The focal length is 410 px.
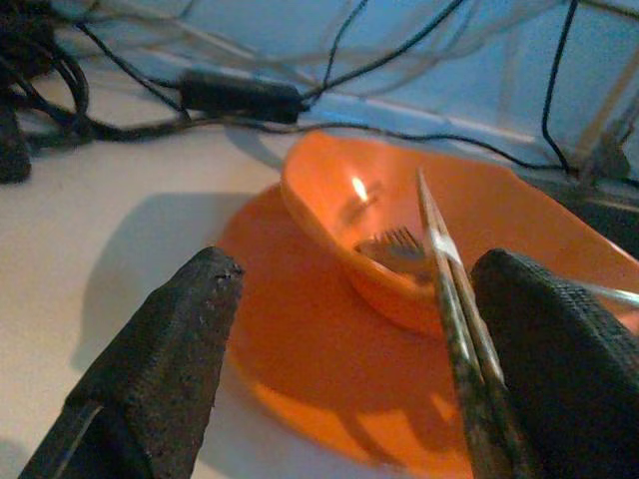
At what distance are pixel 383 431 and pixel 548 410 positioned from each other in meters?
0.101

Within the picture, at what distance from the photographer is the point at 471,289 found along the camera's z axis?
113 millimetres

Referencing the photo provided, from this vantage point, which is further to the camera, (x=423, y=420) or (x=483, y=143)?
(x=483, y=143)

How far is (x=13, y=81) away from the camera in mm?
322

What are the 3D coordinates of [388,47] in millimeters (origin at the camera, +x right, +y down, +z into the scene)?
(74, -224, 449)

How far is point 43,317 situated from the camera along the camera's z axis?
0.615ft

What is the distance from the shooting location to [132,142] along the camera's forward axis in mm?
350

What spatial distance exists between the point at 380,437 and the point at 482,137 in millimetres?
472

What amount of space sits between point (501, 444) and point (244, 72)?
0.471m

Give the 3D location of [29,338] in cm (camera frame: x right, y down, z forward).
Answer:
(-12.9, 4.0, 17.7)

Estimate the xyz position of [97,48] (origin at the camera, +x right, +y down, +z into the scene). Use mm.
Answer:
(-242, -214, 428)

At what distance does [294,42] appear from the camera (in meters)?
0.447

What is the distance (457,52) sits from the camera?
460mm

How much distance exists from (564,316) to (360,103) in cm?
46.2

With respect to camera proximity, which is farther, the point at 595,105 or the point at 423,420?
the point at 595,105

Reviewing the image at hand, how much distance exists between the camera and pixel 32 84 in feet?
1.165

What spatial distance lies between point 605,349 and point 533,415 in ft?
0.062

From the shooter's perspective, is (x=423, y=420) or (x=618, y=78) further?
(x=618, y=78)

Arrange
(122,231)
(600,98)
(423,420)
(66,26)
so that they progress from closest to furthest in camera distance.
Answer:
(423,420), (122,231), (66,26), (600,98)

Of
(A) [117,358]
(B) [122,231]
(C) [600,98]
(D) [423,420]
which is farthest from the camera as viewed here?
(C) [600,98]

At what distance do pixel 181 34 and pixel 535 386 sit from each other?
1.605 ft

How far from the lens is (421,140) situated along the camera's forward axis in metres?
0.514

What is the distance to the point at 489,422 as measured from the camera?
0.246ft
